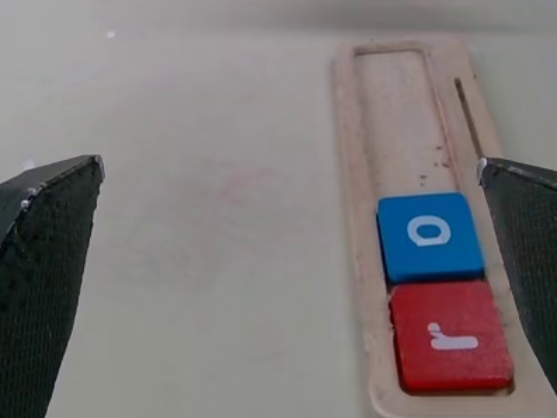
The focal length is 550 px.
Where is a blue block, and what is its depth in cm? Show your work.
Pixel: (430, 240)
Edge pixels: (381, 240), (475, 234)
Apparent span = √((475 − 381)² + (240 − 234)²) = 94 px
Physical span ≈ 3.1 cm
Distance from the camera = focal length × physical span / apparent span = 550 × 3.1 / 94 = 18.1 cm
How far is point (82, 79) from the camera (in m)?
0.26
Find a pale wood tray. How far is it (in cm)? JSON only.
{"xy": [417, 131], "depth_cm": 21.9}
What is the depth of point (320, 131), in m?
0.23
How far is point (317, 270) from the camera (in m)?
0.19
